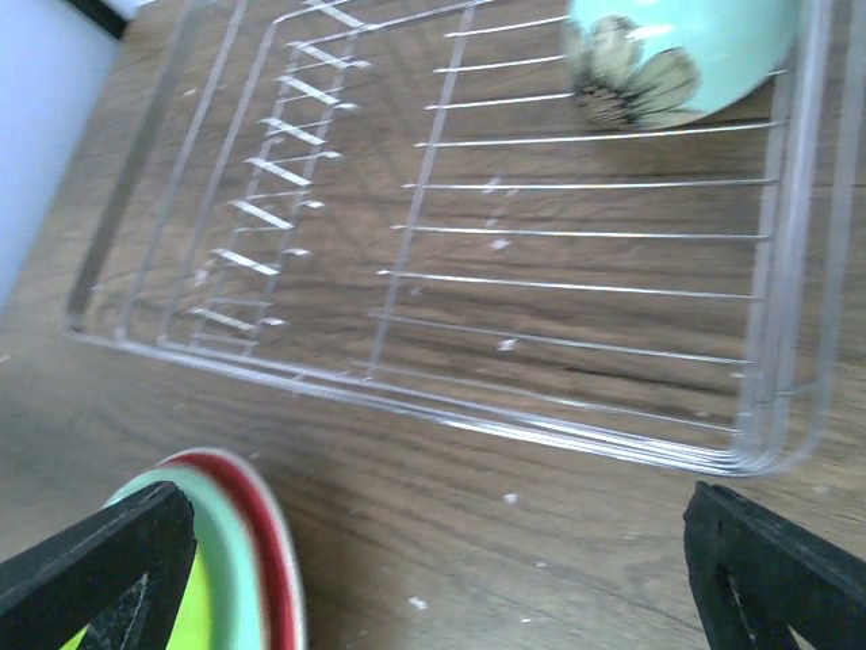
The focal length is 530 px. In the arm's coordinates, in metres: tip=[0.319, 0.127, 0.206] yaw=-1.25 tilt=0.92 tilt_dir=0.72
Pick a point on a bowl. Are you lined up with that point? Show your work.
Bowl: at (651, 64)
Where the gripper would land if lowered straight down: (623, 530)
Gap right in the picture ≈ 0.052 m
Gap up in the picture ≈ 0.207 m
Picture right, in the arm's axes = (cos(yaw), sin(yaw)) = (cos(-1.25), sin(-1.25)) = (0.315, -0.949)
Picture up, in the arm's axes = (-sin(yaw), cos(yaw)) = (0.949, 0.315)
Move = gap right × picture right + gap up × picture up = 0.052 × (0.315, -0.949) + 0.207 × (0.949, 0.315) = (0.213, 0.016) m
New position = tip + move = (0.319, 0.127) + (0.213, 0.016) = (0.532, 0.143) m
Distance to move = √(0.213² + 0.016²) = 0.214 m
Lined up (within 0.02 m)? 0.214 ≥ 0.02, so no
